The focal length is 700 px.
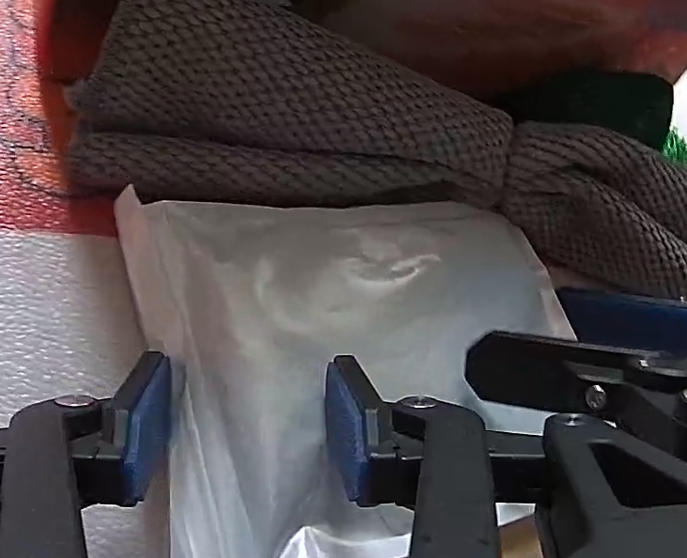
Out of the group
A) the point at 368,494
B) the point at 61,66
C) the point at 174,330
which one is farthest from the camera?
the point at 61,66

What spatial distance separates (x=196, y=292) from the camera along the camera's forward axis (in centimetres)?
16.3

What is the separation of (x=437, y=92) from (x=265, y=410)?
0.382ft

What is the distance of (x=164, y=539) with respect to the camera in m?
0.139

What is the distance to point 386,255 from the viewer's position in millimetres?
196

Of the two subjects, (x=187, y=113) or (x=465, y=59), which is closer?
(x=187, y=113)

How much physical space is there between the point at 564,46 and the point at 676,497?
223 millimetres

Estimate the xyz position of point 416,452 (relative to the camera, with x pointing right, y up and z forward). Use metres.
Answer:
(0.011, -0.026, 0.104)

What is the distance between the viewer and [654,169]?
23.9 centimetres

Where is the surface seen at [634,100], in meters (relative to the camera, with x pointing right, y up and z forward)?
(0.124, 0.072, 0.273)

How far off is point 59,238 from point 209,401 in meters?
0.064

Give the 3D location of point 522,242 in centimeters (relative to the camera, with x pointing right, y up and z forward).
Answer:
(5.9, 1.1, 22.7)

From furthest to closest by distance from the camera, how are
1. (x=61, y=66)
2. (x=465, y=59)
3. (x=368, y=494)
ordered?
(x=465, y=59)
(x=61, y=66)
(x=368, y=494)

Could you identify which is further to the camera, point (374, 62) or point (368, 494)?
point (374, 62)

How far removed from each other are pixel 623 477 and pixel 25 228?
0.507 feet

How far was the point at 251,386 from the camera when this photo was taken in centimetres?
15.6

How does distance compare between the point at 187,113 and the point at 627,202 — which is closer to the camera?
the point at 187,113

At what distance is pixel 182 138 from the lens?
0.188 meters

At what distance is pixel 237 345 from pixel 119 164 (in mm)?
60

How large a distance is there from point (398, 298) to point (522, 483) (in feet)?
0.311

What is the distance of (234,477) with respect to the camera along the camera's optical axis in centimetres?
14.8

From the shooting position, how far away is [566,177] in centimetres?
22.8

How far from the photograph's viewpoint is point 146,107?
7.09 inches
